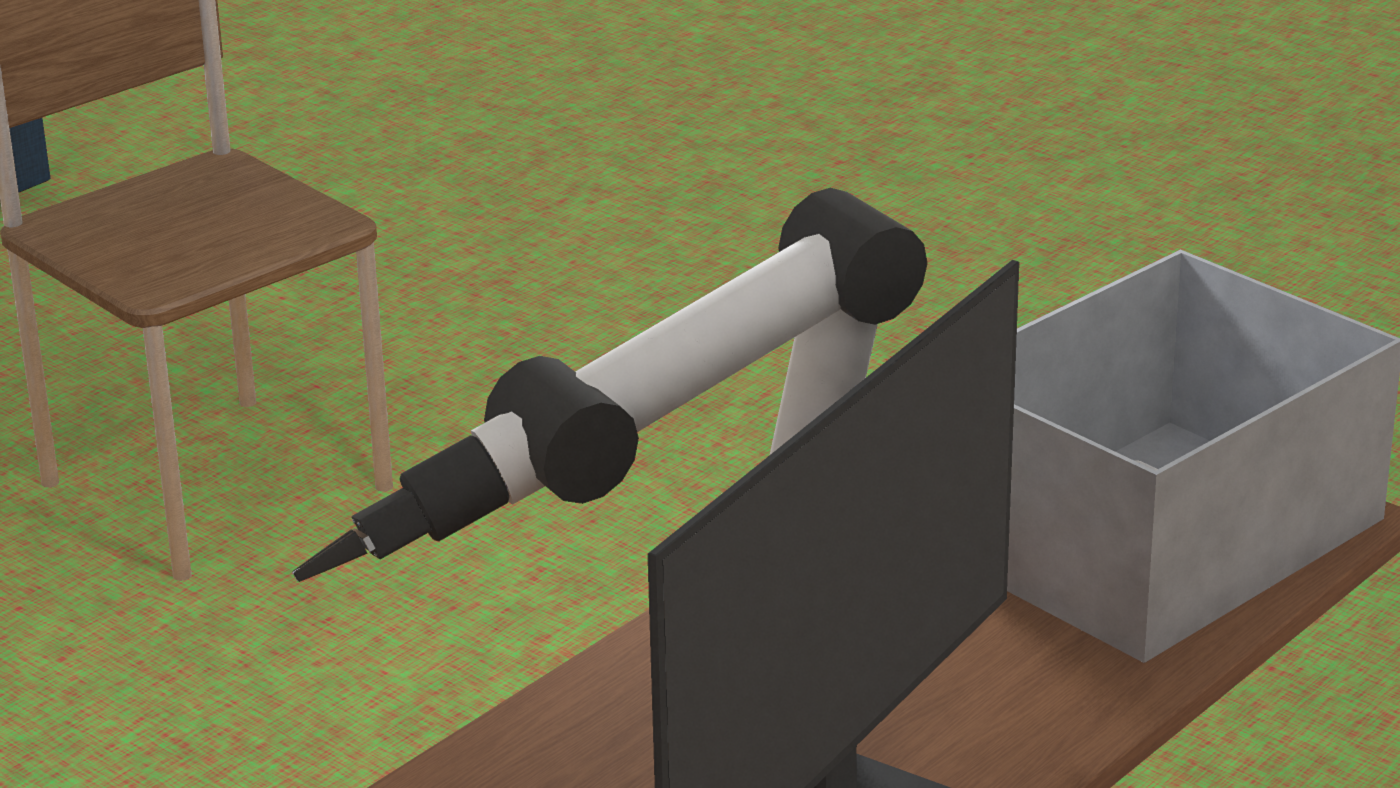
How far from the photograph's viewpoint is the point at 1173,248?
545.1 cm

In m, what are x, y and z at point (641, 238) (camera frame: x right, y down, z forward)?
(-0.108, -0.287, 5.527)

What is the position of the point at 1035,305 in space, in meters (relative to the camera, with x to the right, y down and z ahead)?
(0.589, -0.155, 5.264)

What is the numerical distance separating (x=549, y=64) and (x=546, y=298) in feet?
3.516

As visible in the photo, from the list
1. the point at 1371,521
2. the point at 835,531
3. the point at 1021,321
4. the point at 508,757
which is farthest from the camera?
the point at 1021,321

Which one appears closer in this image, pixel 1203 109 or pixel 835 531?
pixel 835 531

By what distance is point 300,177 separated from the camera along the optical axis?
18.991 ft

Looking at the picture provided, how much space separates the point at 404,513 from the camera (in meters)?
2.579

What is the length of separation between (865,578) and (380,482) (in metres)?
2.179

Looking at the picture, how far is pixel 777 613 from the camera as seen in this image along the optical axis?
2.530m

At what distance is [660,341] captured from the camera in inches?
104.93

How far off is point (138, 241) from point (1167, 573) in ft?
6.697

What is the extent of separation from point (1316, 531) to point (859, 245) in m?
0.723

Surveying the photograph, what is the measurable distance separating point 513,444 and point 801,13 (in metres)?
4.000

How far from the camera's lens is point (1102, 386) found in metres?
3.321

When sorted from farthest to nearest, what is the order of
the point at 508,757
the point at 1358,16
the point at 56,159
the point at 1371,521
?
the point at 1358,16, the point at 56,159, the point at 1371,521, the point at 508,757

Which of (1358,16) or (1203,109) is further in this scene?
(1358,16)

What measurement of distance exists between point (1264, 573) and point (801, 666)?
28.60 inches

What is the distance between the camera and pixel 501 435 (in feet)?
8.532

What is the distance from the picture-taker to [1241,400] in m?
3.343

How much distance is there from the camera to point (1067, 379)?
10.729ft

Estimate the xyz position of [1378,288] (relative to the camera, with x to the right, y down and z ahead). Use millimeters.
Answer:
(1200, -187, 5298)

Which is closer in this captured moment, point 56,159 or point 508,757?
point 508,757
